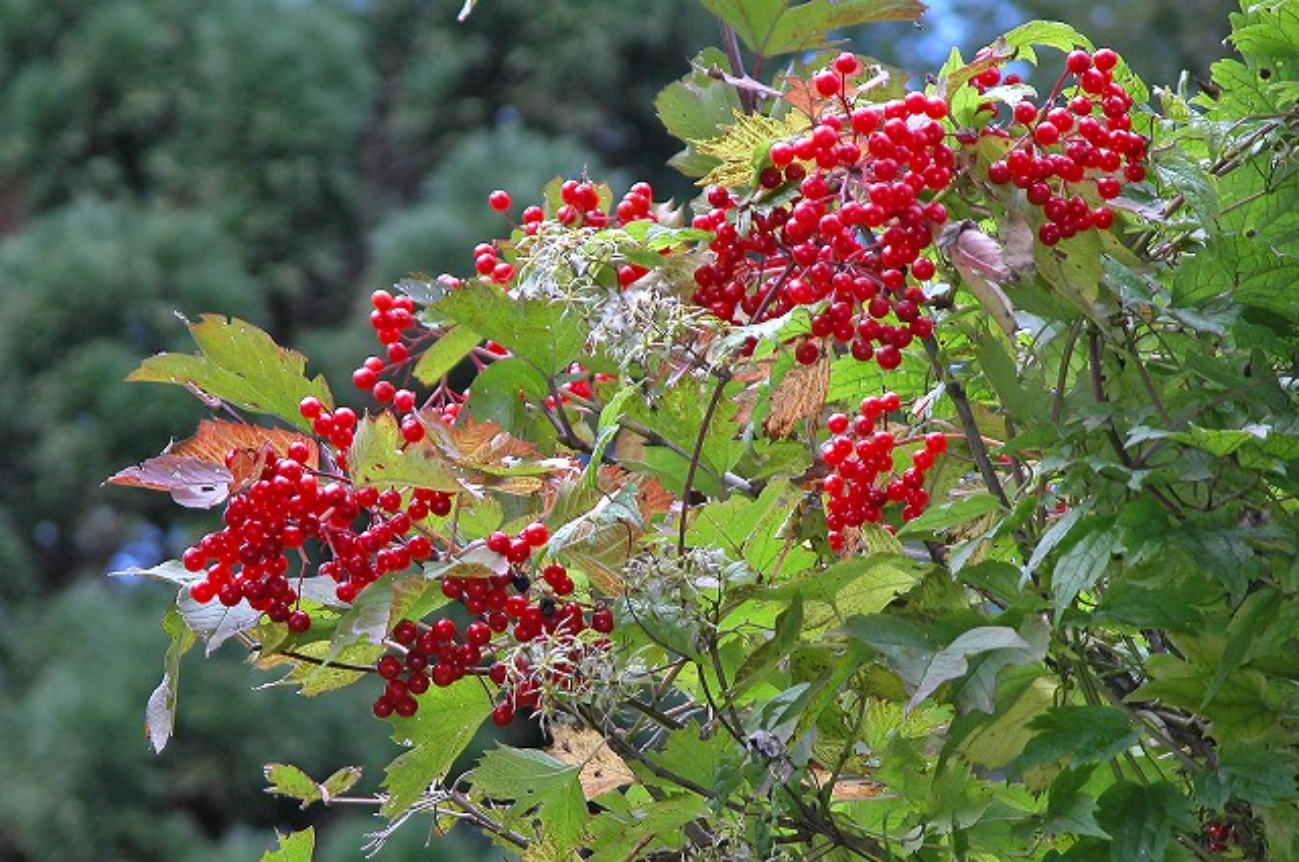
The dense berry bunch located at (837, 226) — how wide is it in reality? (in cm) Around 9.9 cm
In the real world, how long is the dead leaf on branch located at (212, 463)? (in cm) Around 7.9 cm
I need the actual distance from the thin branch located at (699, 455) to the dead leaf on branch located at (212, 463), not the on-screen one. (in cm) Around 18.4 cm
